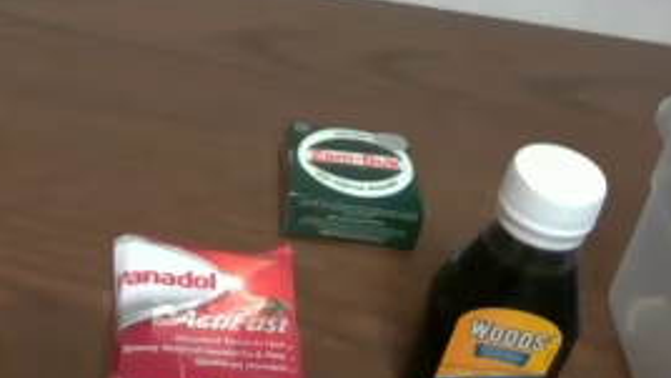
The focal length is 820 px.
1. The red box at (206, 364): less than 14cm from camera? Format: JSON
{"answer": false}
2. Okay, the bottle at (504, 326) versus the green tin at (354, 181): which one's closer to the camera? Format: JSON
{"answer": "bottle"}
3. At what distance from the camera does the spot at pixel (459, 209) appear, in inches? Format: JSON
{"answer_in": 16.4}
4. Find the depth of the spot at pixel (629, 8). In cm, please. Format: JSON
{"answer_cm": 61.4}
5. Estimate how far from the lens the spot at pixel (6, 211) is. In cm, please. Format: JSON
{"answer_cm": 35.6}
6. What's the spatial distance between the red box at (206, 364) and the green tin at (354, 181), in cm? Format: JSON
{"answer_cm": 13.7}
